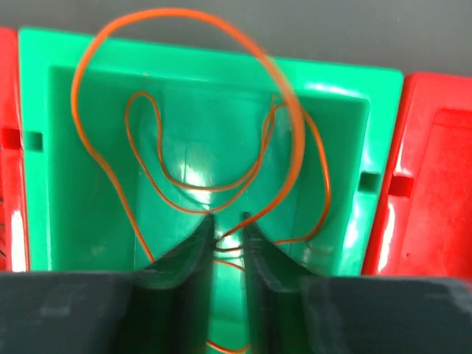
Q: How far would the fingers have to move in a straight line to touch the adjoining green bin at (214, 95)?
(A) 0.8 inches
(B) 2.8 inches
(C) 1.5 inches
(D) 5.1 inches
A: (B)
